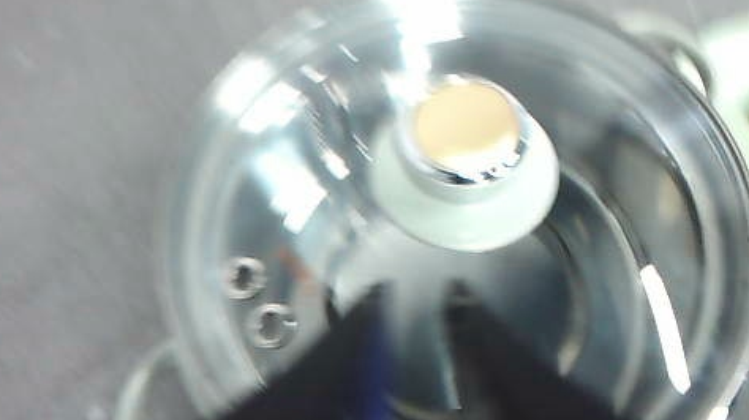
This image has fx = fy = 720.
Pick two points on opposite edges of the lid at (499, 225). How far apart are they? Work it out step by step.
Physical span ~ 24.3 cm
Edge pixels: (178, 335), (731, 146)
Span in pixels = sqrt((731 - 178)**2 + (335 - 146)**2) = 584 px
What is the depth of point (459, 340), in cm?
10.7
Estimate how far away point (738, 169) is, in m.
0.306
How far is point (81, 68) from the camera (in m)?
0.533
